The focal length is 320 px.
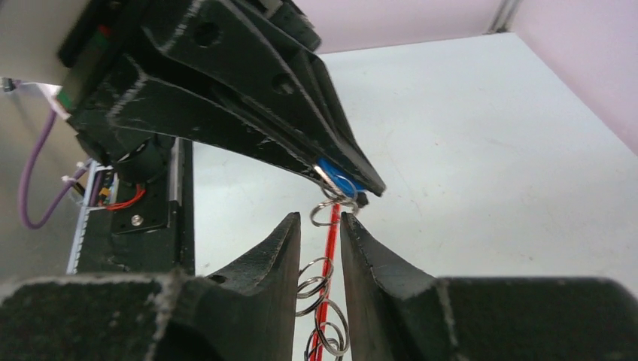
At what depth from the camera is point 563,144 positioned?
53.2 centimetres

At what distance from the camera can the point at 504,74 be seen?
0.632 meters

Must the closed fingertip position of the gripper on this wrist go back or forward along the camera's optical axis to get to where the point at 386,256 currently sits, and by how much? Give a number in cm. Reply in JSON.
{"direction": "back", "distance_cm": 5.7}

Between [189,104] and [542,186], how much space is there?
0.534 m

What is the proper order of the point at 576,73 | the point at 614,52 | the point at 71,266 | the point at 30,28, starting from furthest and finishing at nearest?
the point at 576,73 > the point at 614,52 > the point at 71,266 > the point at 30,28

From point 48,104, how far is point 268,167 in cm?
42.3

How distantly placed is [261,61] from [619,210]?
1.905ft

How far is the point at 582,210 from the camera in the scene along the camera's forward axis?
1.516 feet

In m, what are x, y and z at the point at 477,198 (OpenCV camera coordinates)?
(0.227, 0.024, 0.470)

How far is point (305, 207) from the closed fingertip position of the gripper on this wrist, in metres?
0.308

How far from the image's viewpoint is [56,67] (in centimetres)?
9.7

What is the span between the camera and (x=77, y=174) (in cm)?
47.3

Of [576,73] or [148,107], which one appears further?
[576,73]

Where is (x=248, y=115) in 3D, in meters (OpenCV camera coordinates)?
(-0.027, -0.024, 0.119)

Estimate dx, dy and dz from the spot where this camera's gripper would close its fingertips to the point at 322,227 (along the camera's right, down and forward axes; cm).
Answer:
(0.1, 4.5, 29.0)

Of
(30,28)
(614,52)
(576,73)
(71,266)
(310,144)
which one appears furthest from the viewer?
(576,73)

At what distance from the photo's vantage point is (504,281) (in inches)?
1.34

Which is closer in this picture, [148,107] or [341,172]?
[148,107]

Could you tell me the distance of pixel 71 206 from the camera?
1.469 ft

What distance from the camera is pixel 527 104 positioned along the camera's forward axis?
23.04 inches

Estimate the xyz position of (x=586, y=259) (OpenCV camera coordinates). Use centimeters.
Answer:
(34.7, 10.2, 41.9)

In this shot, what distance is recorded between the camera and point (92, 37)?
9.2cm

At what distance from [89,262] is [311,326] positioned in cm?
28.5

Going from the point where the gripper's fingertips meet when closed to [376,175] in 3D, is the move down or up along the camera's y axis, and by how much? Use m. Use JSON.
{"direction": "up", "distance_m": 0.020}

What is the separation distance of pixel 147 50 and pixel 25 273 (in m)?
0.461

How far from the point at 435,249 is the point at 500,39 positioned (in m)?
0.542

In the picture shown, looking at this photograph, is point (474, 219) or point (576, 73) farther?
point (576, 73)
